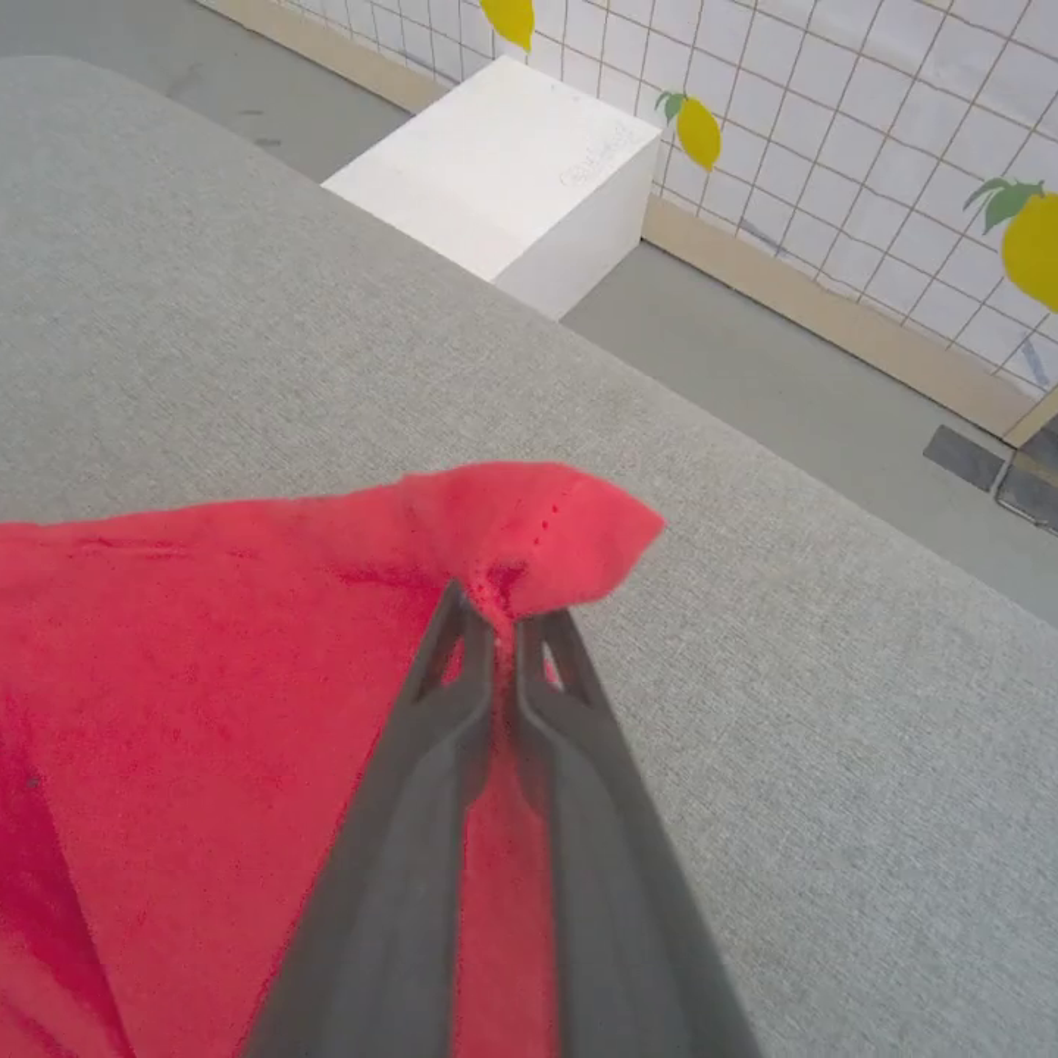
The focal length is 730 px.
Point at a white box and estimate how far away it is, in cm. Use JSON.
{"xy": [506, 177], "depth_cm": 74.1}
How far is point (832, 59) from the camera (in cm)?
61.3
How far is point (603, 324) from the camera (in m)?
0.849
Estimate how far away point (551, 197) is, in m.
0.723
